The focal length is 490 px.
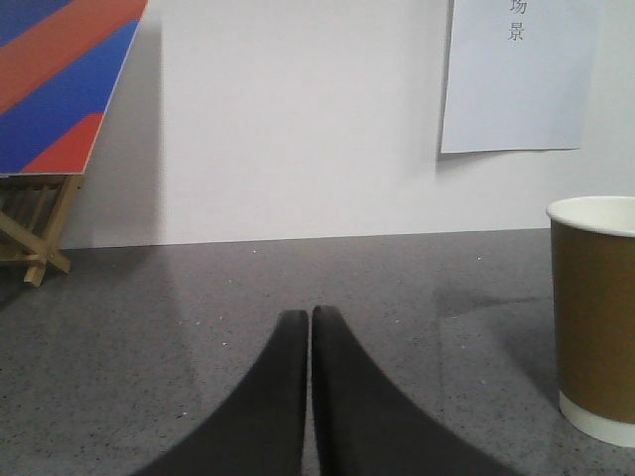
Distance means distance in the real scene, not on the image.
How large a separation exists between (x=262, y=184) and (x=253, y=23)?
8.07 inches

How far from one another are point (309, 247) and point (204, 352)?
0.278 m

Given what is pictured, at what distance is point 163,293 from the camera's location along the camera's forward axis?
0.519m

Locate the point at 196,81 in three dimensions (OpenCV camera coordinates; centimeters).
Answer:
(-13.9, -17.3, 62.9)

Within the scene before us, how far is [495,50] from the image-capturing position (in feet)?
2.061

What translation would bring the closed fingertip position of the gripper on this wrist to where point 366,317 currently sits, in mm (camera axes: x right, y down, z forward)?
(55, 62, 324)

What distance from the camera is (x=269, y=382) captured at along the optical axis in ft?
0.272

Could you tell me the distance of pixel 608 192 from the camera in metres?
0.685

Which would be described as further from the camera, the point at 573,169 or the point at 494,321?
the point at 573,169

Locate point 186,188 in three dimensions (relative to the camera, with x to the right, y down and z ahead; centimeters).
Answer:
(-16.0, -3.8, 65.8)

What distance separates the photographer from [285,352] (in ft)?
0.304

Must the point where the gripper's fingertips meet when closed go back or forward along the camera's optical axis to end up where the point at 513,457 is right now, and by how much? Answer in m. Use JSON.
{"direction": "forward", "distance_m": 0.150}

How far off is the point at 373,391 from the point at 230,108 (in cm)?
59.3

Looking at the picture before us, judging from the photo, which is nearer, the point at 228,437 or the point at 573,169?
the point at 228,437

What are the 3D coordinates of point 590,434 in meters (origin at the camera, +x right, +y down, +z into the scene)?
(0.164, 0.126, 0.284)

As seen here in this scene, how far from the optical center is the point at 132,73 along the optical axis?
62.2 cm

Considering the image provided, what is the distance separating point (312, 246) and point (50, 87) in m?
0.352

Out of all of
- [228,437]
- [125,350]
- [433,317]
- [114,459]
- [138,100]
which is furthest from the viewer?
[138,100]

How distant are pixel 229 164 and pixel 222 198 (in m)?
0.048

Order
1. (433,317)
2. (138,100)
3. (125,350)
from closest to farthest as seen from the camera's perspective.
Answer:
(125,350) < (433,317) < (138,100)

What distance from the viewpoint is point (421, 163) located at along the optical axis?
0.665 meters

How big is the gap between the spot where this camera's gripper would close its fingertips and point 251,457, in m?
0.059

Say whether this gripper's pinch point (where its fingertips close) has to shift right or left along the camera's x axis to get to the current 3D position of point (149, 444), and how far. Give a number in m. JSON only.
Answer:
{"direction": "left", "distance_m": 0.093}

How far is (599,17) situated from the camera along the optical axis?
62.4 centimetres

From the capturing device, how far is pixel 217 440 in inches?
2.61

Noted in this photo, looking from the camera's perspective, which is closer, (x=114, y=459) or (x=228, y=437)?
(x=228, y=437)

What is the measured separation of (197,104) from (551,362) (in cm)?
49.0
